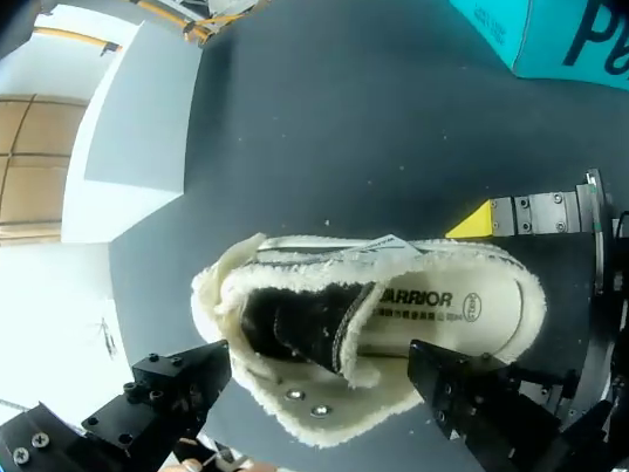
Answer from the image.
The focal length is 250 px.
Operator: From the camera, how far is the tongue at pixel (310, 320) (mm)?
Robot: 121
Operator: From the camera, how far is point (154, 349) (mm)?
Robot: 329
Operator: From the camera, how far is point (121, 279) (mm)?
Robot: 394
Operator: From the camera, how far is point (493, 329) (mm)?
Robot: 110
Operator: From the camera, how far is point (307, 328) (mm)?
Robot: 120
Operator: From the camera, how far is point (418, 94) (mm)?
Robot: 165
